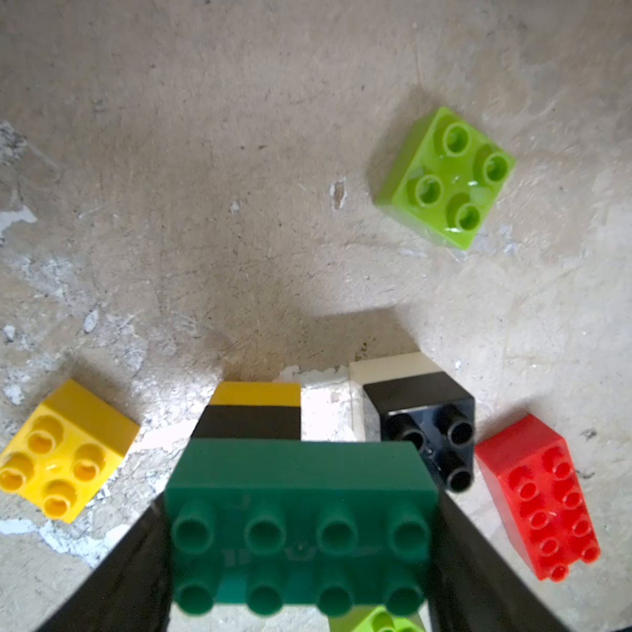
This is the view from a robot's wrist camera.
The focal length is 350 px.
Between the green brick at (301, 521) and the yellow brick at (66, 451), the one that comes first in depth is the green brick.
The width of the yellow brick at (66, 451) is 1.2 inches.
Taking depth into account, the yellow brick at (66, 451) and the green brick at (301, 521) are 3.5 inches apart.
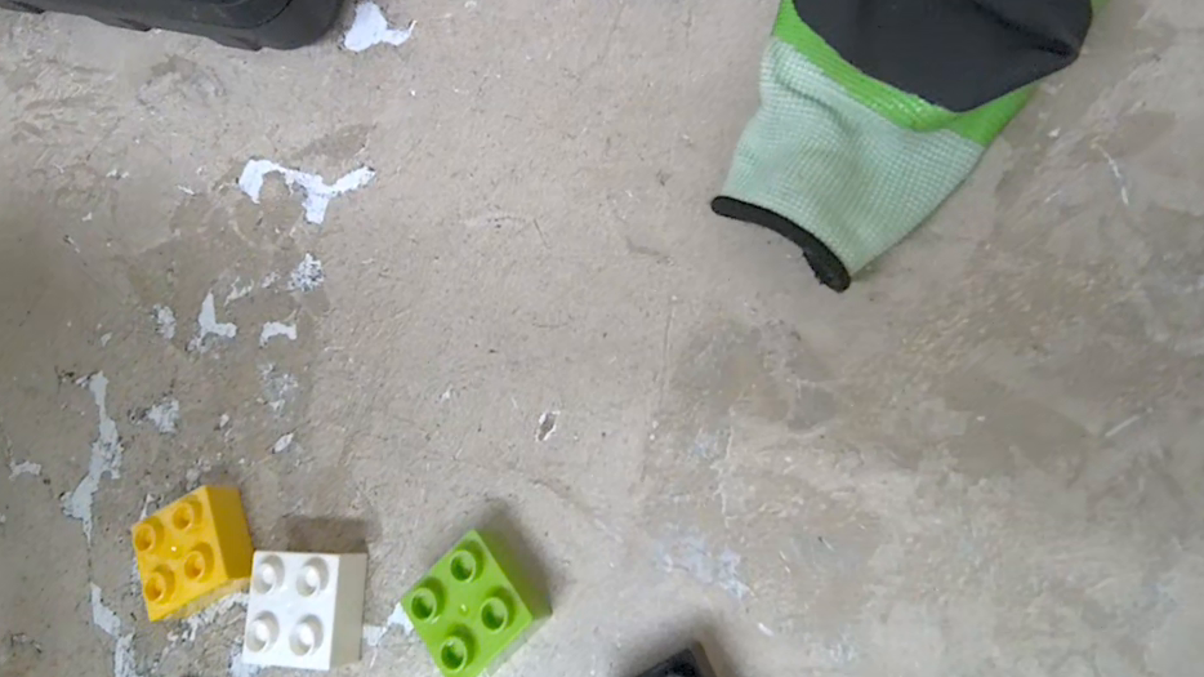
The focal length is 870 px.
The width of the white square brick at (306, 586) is 1.4 inches.
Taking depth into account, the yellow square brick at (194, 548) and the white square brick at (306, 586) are 1.8 inches apart.
